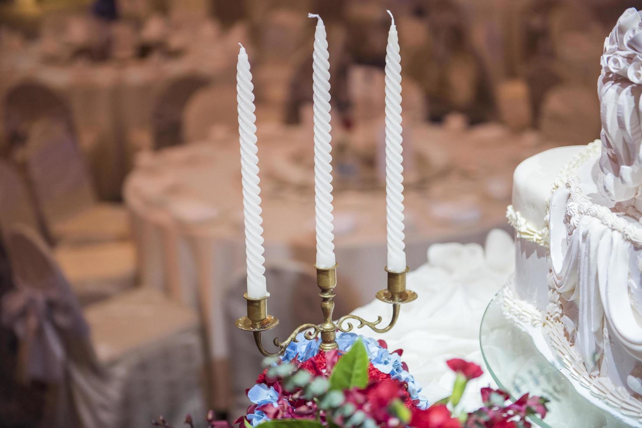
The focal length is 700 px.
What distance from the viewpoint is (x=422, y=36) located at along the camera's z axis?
8.00m

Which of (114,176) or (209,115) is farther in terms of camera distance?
(114,176)

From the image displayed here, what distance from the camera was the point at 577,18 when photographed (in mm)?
6980

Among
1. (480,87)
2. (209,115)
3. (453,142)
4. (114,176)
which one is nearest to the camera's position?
(453,142)

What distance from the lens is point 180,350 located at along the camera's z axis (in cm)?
317

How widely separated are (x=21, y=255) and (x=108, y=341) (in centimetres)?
53

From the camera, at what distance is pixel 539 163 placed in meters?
1.38

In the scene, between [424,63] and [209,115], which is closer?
[209,115]

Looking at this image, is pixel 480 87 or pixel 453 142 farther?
pixel 480 87

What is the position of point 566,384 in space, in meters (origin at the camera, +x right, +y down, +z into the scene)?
(0.38, 0.27, 1.09)

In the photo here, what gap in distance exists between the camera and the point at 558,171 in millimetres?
1320

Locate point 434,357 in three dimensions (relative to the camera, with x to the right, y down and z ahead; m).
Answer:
(0.22, 0.28, 1.34)

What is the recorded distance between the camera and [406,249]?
286 centimetres

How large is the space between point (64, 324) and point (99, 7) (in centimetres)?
672

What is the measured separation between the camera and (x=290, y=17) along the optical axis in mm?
8578

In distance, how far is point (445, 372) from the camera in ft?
4.25

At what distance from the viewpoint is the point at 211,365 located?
3330 mm

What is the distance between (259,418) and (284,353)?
0.51 ft

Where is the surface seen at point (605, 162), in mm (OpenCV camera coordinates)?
(427, -78, 1055)

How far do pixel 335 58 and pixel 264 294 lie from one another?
605cm

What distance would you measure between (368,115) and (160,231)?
4.35ft

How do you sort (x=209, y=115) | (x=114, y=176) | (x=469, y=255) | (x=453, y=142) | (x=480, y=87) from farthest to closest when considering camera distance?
(x=480, y=87) > (x=114, y=176) > (x=209, y=115) > (x=453, y=142) > (x=469, y=255)

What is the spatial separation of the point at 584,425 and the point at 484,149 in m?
2.94
